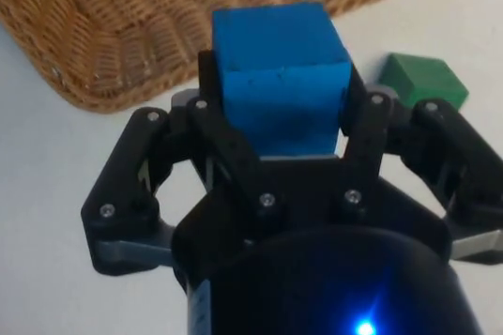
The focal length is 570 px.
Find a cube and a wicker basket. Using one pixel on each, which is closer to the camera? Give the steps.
Cube: at (280, 76), depth ≈ 18.8 cm
Wicker basket: at (91, 34), depth ≈ 40.6 cm
Depths: 18.8 < 40.6
Answer: cube
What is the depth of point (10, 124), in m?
0.473
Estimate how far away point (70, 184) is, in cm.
52.3
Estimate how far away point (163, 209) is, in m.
0.557
